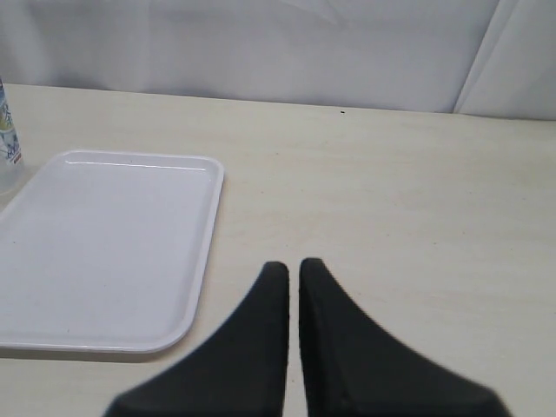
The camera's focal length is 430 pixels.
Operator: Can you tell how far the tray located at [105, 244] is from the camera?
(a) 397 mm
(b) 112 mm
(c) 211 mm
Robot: a
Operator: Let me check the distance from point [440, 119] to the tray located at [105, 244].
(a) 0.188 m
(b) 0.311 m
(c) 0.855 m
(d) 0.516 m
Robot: d
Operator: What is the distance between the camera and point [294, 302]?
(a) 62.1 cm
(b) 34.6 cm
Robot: b
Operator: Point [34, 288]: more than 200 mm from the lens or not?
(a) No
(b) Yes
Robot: b
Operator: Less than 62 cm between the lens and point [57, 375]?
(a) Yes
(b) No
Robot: a
